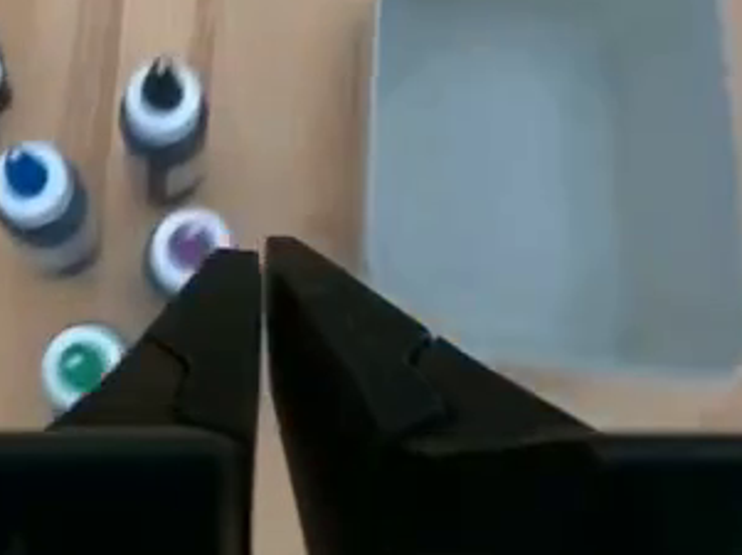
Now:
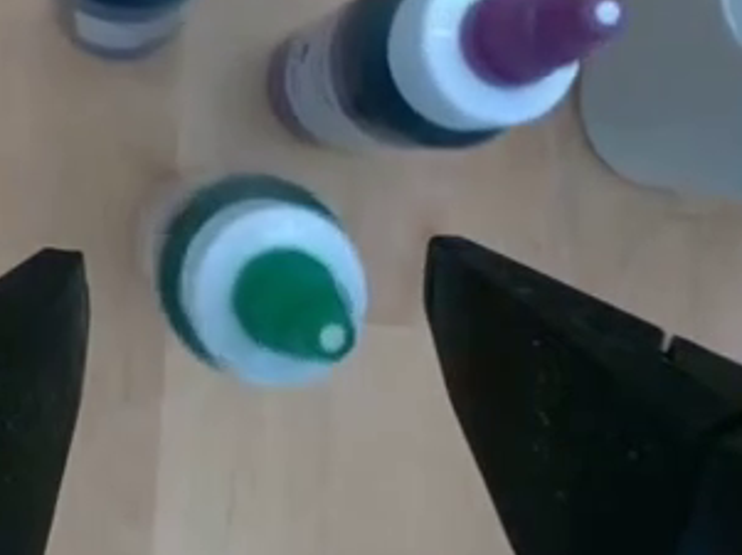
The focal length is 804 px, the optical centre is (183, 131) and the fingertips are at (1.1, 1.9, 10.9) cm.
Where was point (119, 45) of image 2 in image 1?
[51, 265]
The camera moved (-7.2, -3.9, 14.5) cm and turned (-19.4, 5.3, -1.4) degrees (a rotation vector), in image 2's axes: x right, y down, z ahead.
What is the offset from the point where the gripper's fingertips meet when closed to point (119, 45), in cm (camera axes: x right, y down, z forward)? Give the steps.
Same point in image 1: (51, 265)
Lens distortion: small
With the camera's turn undone = (51, 265) rotated by (19.4, -5.3, 1.4) degrees = (-28, -14)
Shift in x = -28 - 119 = -147 px
Pixels from centre = -28 - 183 = -211 px
Depth = (focal length * move right - pixels from centre * move ahead) / shift = (804 * (-7.2) - (-211) * 14.5) / (-147) = (-5788.8 - (-3059.5)) / (-147) = -2729.3 / (-147) = 18.6 cm
Right of the camera = (x - centre x) * depth / focal length = (119 - 183) * 18.6 / 804 = -1.5 cm
Down from the camera = (y - centre y) * depth / focal length = (45 - 131) * 18.6 / 804 = -2.0 cm
Offset = (right, down, depth) - fingertips = (-1.5, -2.0, 18.6) - (1.1, 1.9, 10.9) = (-2.6, -3.9, 7.7) cm
Between the fingers? no
